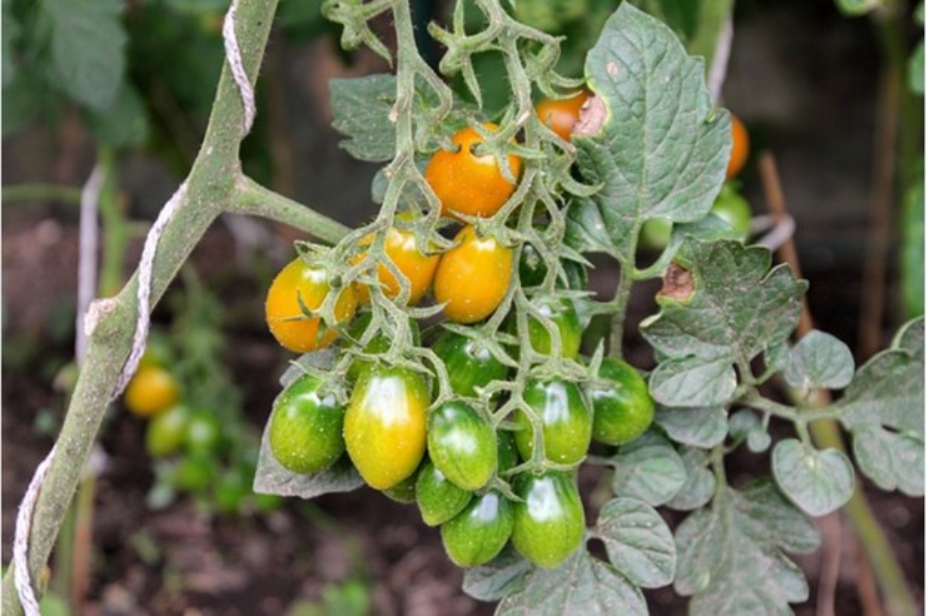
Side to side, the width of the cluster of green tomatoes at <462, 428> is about 11.6 centimeters.
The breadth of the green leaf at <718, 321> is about 4.0 centimeters.
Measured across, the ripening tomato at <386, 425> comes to 2.5 centimeters.
